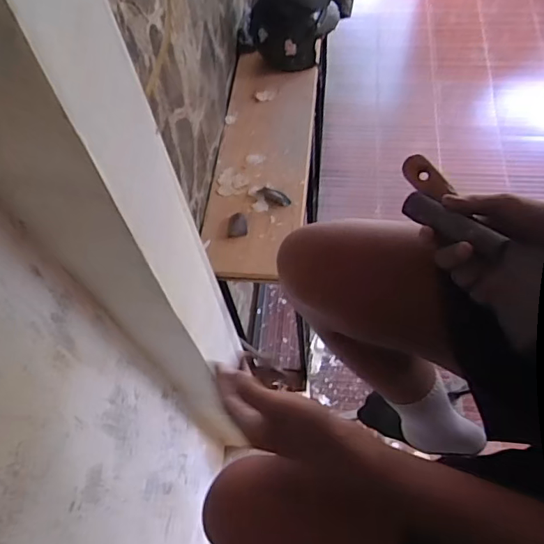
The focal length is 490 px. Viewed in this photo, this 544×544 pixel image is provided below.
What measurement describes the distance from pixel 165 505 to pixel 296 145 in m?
1.213

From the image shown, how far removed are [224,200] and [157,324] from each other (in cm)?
64.1

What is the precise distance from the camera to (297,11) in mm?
1619

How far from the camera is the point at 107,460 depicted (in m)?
0.982

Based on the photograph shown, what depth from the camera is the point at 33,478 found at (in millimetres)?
706

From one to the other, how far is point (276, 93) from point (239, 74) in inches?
5.99

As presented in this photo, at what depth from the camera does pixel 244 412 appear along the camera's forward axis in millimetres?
410

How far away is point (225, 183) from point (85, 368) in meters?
0.856

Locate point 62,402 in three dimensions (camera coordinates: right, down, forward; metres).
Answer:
(-0.335, 0.209, 0.778)

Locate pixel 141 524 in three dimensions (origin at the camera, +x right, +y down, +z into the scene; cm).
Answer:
(-33.0, 63.9, 123.5)

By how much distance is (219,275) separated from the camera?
4.637ft

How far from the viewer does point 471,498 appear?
1.195 feet

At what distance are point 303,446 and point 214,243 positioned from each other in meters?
1.079

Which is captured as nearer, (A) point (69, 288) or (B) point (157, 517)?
(A) point (69, 288)

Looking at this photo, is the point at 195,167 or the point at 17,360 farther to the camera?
the point at 195,167

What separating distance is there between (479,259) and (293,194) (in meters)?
1.108

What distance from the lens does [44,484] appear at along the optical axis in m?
0.734

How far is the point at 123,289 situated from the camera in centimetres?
83.5

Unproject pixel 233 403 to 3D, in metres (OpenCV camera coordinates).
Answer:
(-0.033, 0.113, 0.421)

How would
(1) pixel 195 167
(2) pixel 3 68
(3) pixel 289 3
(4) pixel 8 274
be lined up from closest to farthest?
(2) pixel 3 68, (4) pixel 8 274, (1) pixel 195 167, (3) pixel 289 3

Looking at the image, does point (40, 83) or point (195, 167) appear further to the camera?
point (195, 167)

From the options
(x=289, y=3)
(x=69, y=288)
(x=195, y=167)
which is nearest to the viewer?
(x=69, y=288)

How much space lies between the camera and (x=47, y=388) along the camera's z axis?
0.738 meters
